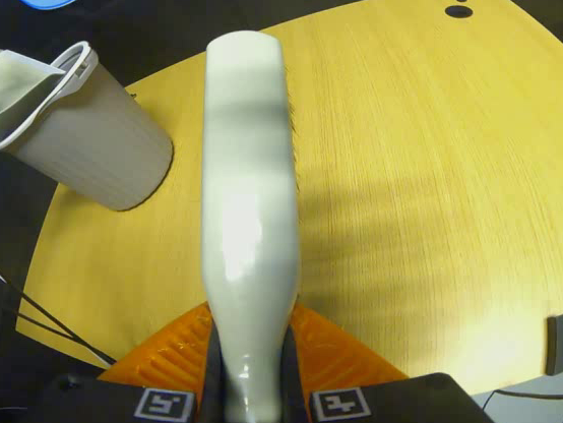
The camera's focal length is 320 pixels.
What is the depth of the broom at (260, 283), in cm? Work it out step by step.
True size: about 3.1 cm
Endpoints: (203, 283), (297, 283)
Size in pixels = 297 - 203 = 94 px
Depth = focal length * true size / size in pixels = 320 * 3.1 / 94 = 10.6 cm
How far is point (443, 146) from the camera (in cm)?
32.1
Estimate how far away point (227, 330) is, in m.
0.097
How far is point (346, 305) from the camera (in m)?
0.283
